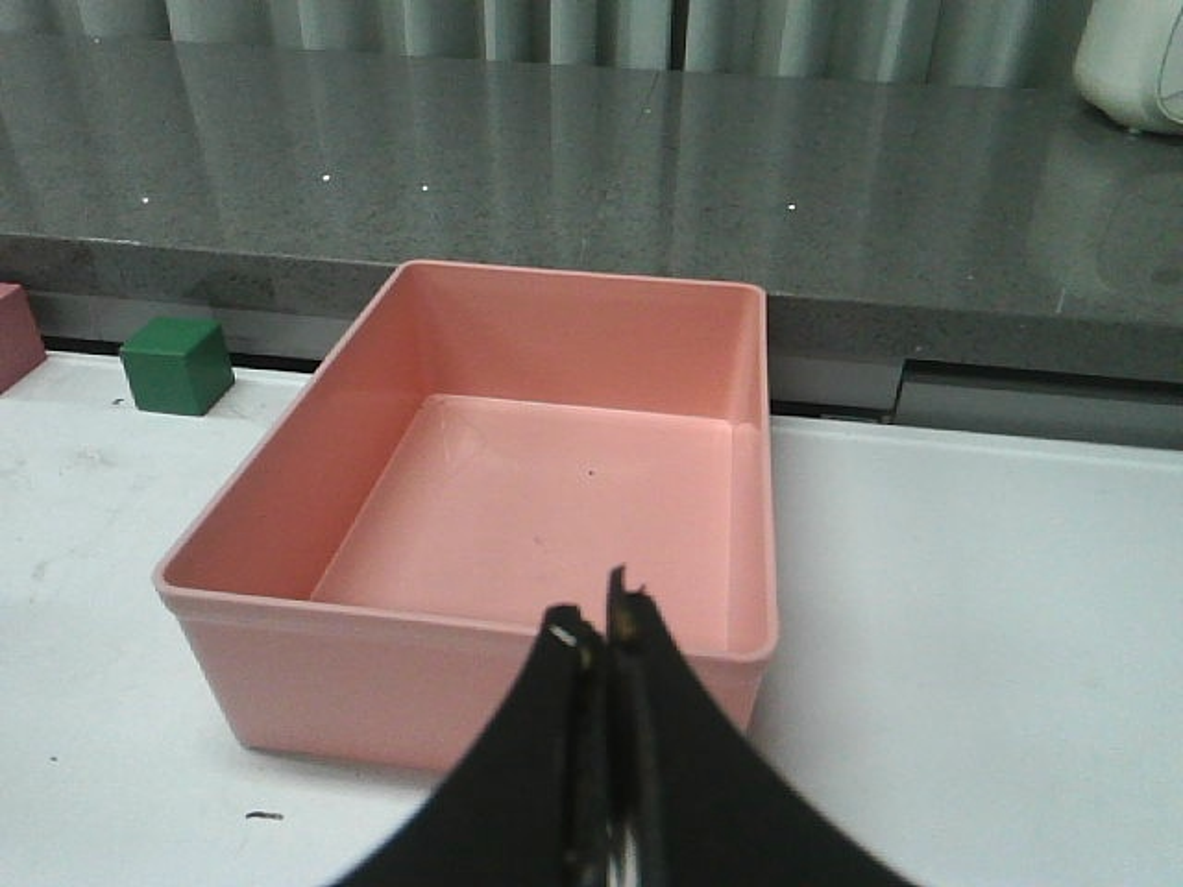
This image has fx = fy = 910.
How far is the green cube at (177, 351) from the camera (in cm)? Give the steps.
Actual size ~ 6.6 cm
Opposite edges: (177, 318), (177, 413)
Apparent size = 413 - 318 = 95 px
Distance from the camera = focal length * actual size / apparent size = 910 * 6.6 / 95 = 63.2 cm
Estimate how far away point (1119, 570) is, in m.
0.511
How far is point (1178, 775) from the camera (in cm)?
40.1
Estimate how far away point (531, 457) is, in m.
0.585
